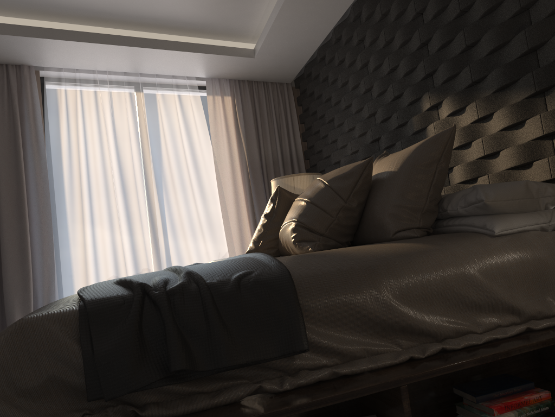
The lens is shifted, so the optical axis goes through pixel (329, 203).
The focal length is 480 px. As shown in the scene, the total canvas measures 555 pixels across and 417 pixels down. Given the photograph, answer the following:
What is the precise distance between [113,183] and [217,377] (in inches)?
135

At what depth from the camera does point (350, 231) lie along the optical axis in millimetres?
2238

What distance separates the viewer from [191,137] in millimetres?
4692

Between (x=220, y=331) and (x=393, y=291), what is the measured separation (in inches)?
21.9

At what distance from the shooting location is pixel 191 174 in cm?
469

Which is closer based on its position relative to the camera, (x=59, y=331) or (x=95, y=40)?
(x=59, y=331)

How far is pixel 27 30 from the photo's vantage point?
359 cm

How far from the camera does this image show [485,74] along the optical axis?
2460 mm

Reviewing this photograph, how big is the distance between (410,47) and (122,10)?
229cm

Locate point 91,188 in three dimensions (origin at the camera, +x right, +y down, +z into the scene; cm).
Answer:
(-208, -14, 417)

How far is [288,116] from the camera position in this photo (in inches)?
206

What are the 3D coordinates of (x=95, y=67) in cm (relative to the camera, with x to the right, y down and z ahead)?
(-209, -122, 425)

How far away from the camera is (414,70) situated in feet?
10.2

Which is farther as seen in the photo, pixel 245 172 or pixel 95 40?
pixel 245 172

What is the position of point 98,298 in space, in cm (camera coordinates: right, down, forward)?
(-61, 25, 125)

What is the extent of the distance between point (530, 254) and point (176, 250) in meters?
3.53

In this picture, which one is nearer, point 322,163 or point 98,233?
point 98,233

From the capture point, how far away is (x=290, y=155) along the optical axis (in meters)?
5.23

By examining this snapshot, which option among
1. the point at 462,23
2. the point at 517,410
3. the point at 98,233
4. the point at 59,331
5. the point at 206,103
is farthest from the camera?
the point at 206,103

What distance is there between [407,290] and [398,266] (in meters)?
0.08

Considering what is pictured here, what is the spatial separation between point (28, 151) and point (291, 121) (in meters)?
2.48

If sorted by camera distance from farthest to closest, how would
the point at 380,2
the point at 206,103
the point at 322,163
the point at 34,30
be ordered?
the point at 206,103 → the point at 322,163 → the point at 34,30 → the point at 380,2

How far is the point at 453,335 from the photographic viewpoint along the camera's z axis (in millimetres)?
1531
